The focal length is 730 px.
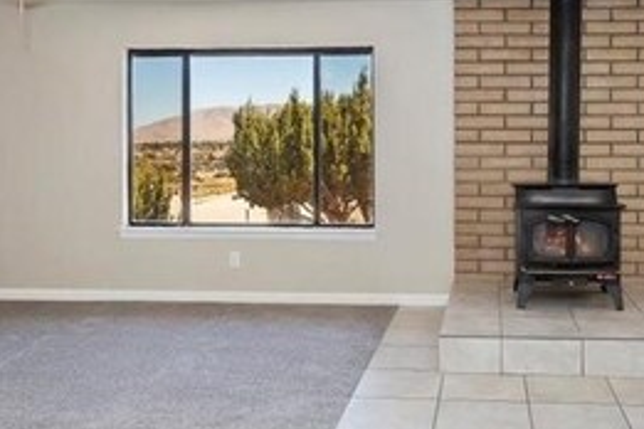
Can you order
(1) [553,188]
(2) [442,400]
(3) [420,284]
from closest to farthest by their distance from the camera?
(2) [442,400], (1) [553,188], (3) [420,284]

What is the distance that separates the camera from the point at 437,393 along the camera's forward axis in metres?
3.83

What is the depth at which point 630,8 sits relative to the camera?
5.00 metres

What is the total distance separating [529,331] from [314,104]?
2.51 metres

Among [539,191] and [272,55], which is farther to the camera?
[272,55]

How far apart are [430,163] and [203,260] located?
6.30 ft

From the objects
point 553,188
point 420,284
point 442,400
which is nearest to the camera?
point 442,400

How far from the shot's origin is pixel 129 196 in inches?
240

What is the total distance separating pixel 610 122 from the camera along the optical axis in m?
5.14

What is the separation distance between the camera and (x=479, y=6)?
206 inches

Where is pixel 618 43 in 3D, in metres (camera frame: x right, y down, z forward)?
(2.19, -1.26, 5.06)

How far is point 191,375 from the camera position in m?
4.26

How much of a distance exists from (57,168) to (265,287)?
1.88 m

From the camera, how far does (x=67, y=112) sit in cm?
603

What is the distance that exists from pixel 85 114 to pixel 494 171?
3.21 m

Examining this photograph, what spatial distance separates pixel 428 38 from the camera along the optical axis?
5350 millimetres

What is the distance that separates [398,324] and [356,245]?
0.82 meters

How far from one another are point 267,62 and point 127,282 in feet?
6.65

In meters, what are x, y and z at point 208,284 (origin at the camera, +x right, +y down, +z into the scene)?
(-0.84, 0.51, 5.98)

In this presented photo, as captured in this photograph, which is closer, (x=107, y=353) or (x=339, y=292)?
(x=107, y=353)

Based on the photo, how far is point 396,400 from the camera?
3754mm

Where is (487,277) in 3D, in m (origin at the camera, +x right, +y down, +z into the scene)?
(1.25, 0.46, 5.44)
